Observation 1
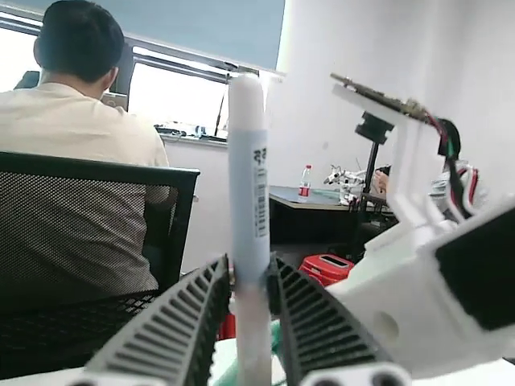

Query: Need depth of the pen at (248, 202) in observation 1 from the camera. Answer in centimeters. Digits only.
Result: 11.9
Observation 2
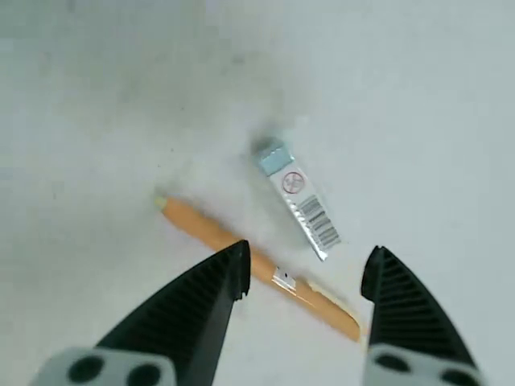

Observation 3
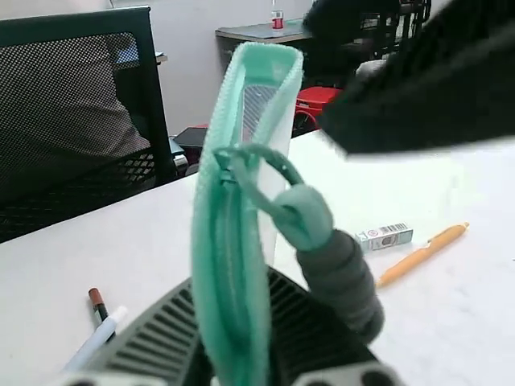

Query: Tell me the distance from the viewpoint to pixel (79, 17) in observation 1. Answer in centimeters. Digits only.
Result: 82.2
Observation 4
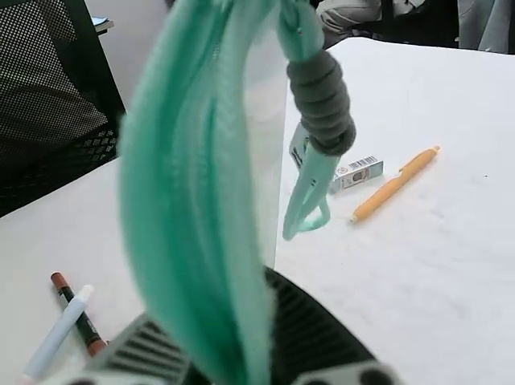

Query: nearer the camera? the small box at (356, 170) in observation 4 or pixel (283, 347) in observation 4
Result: pixel (283, 347) in observation 4
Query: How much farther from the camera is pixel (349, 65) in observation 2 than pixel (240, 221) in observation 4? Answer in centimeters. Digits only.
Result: 10.9
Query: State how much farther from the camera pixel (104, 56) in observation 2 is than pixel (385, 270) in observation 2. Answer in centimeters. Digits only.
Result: 6.1
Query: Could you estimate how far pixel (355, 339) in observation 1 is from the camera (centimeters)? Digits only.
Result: 9.0
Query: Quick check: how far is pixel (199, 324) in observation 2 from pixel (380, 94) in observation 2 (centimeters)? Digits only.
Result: 16.7
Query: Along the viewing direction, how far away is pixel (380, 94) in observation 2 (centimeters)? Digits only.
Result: 20.6
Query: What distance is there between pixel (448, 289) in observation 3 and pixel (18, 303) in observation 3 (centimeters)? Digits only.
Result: 41.1
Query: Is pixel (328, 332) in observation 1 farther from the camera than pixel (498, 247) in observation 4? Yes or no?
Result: No.
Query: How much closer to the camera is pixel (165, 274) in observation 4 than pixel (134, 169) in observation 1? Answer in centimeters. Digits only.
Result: 59.7
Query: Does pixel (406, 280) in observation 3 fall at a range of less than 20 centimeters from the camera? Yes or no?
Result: No.
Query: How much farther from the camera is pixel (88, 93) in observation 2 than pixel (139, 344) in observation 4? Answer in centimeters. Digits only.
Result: 9.1
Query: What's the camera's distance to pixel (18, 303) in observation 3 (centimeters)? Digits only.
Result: 33.6
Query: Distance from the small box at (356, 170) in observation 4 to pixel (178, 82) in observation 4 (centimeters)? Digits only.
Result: 35.4
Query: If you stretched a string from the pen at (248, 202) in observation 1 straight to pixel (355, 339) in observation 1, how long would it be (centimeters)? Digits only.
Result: 5.1
